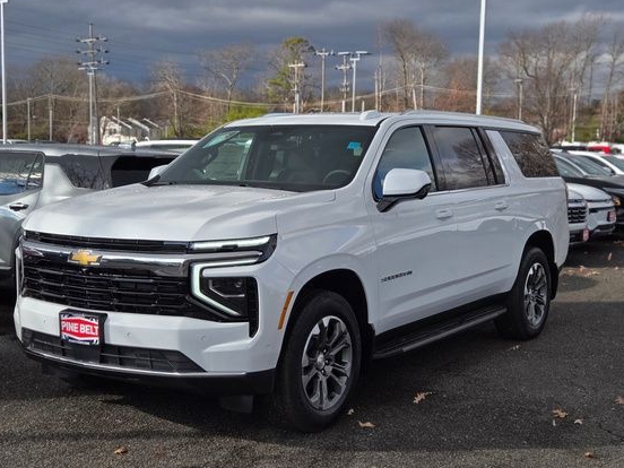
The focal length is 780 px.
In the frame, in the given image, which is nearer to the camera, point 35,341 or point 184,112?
point 35,341

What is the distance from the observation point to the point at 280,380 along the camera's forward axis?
14.4ft

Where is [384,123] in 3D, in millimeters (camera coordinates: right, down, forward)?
(514, -777, 5519)

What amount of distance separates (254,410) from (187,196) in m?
1.43

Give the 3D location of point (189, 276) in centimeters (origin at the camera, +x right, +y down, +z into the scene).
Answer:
(-64, 22, 410)

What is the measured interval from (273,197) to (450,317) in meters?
1.99

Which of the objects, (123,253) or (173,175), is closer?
(123,253)

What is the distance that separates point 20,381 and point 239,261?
2.47 metres

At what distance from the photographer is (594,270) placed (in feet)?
38.8

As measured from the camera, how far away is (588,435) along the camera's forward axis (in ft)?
15.5

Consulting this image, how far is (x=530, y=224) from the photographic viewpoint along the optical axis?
7.06 meters

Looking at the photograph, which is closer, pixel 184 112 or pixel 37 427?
pixel 37 427

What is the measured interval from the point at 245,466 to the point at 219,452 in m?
0.24

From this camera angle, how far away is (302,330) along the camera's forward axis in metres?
4.41

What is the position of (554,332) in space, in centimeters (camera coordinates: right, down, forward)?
(235, 96, 755)

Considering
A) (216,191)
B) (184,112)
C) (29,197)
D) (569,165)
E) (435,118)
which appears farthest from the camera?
(184,112)

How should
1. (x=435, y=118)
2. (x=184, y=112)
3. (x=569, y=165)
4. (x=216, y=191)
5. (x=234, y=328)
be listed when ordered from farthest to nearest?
1. (x=184, y=112)
2. (x=569, y=165)
3. (x=435, y=118)
4. (x=216, y=191)
5. (x=234, y=328)

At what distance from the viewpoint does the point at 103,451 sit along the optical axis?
172 inches

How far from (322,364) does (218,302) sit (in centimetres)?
89

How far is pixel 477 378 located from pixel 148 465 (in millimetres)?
2762

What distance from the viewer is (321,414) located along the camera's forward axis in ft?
15.2

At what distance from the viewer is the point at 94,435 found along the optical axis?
459 centimetres

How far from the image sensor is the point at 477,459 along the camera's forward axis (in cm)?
433
